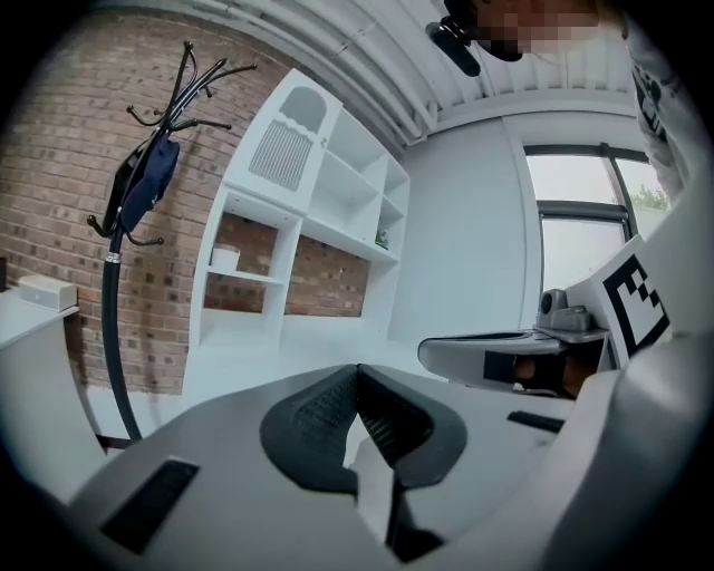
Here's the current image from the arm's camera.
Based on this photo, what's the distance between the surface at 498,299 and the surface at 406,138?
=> 63.6 in
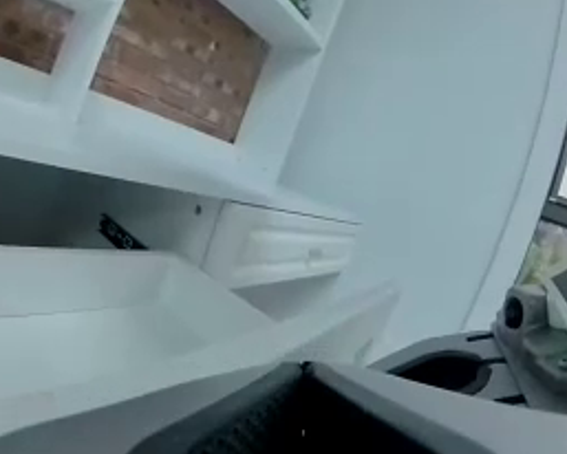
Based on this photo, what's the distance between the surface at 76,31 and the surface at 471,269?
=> 53.6 in
